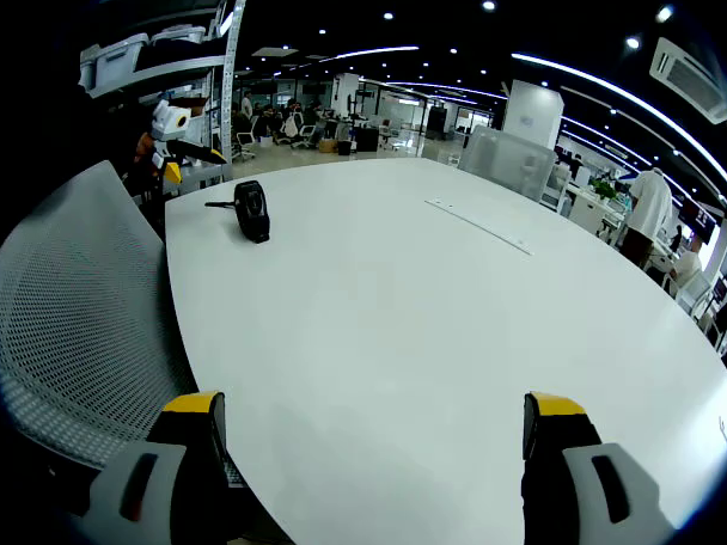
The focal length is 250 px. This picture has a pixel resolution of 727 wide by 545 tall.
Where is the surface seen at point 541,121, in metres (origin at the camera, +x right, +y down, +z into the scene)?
(3.289, -2.859, 3.223)

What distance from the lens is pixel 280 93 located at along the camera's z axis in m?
4.96

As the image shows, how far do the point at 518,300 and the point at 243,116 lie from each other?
497.5 centimetres

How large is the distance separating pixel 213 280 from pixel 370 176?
24.65 inches

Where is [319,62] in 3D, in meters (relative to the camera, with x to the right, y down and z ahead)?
(-1.122, -5.318, 4.707)

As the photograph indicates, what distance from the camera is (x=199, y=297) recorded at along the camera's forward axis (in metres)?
0.28

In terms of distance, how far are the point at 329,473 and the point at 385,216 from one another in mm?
470

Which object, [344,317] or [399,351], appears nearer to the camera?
[399,351]

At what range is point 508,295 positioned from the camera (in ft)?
1.13

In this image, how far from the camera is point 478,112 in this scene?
15.557ft

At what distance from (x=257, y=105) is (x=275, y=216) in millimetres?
5942

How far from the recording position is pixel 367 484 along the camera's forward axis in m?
0.14

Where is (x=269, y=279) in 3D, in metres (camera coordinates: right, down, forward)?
(-0.126, 0.008, 0.324)

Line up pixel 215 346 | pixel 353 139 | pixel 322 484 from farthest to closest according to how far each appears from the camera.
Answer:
pixel 353 139
pixel 215 346
pixel 322 484

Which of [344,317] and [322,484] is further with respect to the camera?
[344,317]

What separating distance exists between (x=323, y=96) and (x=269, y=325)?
22.902 feet

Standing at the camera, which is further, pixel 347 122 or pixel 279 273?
pixel 347 122

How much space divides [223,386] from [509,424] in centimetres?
27.4

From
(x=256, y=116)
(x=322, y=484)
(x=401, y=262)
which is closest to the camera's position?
(x=322, y=484)

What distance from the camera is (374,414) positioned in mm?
193

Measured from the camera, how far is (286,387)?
0.668 ft

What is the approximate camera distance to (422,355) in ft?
0.81

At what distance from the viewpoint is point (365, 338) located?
26.0 centimetres
